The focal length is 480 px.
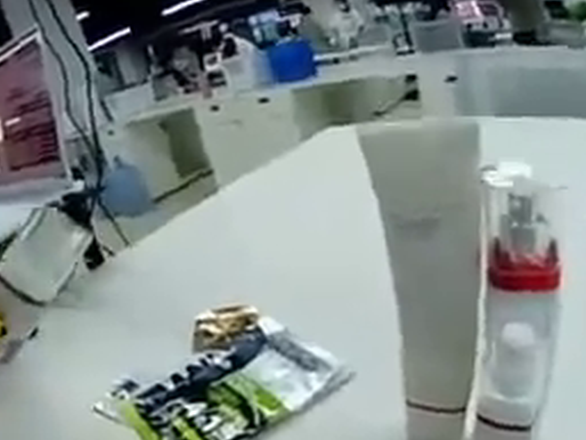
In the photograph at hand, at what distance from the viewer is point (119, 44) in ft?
15.915

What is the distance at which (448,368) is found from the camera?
0.245 metres

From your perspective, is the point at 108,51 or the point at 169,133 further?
the point at 108,51

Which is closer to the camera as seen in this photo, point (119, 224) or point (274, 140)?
point (274, 140)

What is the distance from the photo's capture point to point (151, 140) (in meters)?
3.766

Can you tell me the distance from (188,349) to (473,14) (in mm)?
4678

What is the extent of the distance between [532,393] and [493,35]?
4.610m

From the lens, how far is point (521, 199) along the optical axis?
197mm

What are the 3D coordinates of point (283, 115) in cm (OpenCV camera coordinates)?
(-3.0, -61.3, 279.6)

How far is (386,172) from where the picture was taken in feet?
0.747

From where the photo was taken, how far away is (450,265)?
228 millimetres

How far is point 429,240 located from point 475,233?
0.077 feet

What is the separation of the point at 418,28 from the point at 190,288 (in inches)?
149.19

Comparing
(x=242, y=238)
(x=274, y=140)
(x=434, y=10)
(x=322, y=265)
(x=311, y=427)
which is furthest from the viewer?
(x=434, y=10)

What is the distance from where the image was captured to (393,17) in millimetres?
4643

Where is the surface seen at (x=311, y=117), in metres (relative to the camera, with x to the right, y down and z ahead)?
(0.136, -0.624, 2.915)

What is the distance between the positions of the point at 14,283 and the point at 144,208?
3543 millimetres

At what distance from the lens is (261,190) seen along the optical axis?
87.1 centimetres

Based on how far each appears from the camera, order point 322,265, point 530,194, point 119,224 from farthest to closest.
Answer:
1. point 119,224
2. point 322,265
3. point 530,194

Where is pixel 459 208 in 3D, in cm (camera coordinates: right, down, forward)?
(8.0, -0.8, 21.8)

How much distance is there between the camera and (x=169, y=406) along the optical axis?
1.124 feet

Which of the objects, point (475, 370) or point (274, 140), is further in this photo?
point (274, 140)

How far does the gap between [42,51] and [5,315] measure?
517mm
